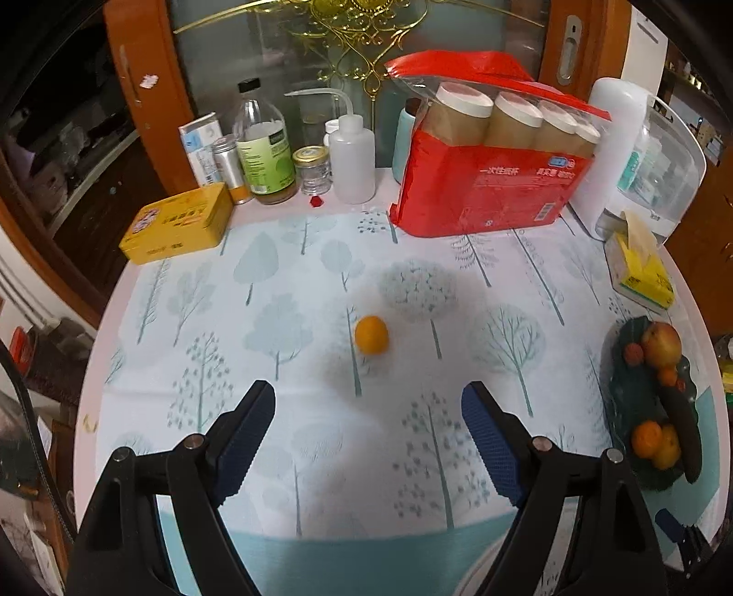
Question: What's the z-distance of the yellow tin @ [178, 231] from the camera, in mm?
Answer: roughly 322 millimeters

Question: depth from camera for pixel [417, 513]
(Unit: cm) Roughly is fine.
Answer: roughly 19 centimeters

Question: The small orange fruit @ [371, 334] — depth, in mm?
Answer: roughly 252 millimeters

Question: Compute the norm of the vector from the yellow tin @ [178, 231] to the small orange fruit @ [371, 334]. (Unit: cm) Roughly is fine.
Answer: roughly 31 centimeters

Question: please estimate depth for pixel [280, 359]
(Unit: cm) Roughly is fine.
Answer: roughly 27 centimeters

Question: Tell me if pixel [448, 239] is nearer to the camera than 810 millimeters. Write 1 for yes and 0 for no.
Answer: 1

